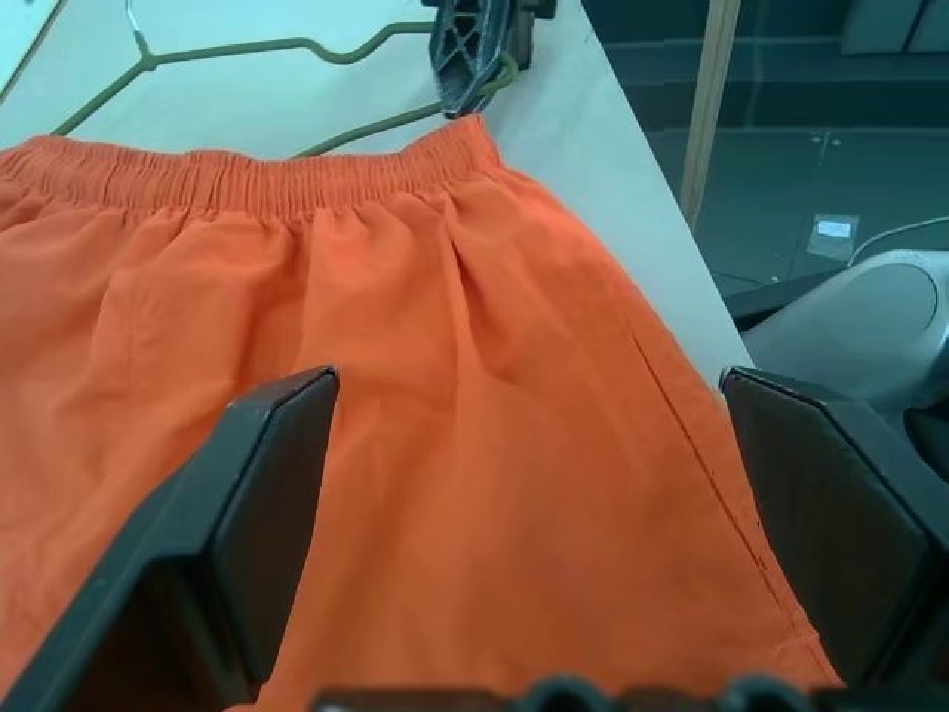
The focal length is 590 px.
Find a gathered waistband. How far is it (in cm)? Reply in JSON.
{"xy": [104, 174], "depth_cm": 24.3}
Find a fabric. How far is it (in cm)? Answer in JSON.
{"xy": [536, 515], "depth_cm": 14.1}
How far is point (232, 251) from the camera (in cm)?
20.6
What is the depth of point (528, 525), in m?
0.14
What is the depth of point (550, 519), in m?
0.14
